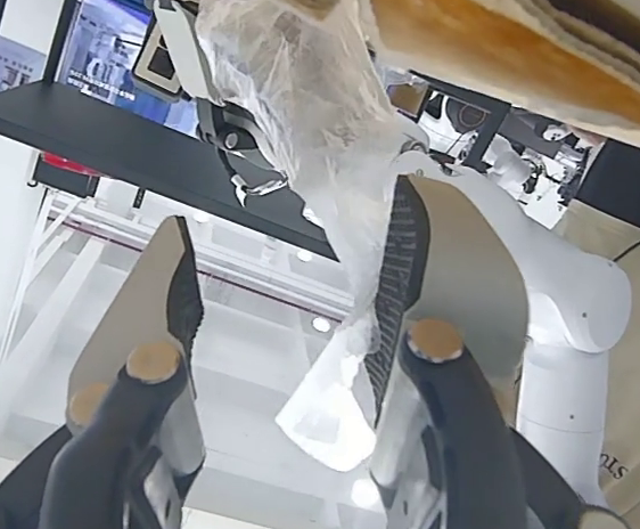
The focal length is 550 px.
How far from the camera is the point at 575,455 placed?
0.591 metres

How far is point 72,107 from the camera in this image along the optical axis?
943 millimetres

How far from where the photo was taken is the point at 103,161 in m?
0.811

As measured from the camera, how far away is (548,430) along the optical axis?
1.925 ft

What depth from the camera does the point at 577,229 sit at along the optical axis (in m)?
0.847

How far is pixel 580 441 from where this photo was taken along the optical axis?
0.587 metres
